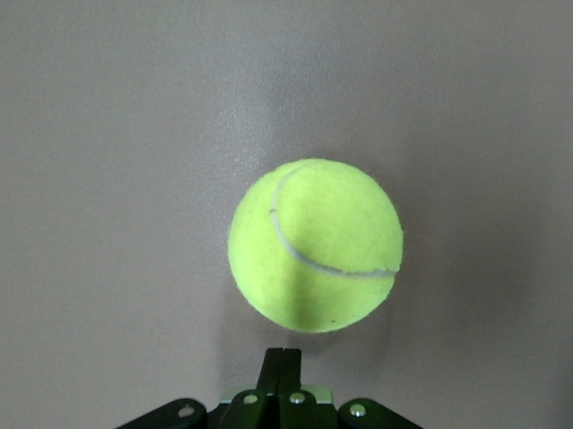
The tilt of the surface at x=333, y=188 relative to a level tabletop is 40 degrees.
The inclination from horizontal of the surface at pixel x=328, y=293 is 23 degrees.
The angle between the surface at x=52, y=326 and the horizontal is 0 degrees.
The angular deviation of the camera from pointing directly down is 8 degrees.
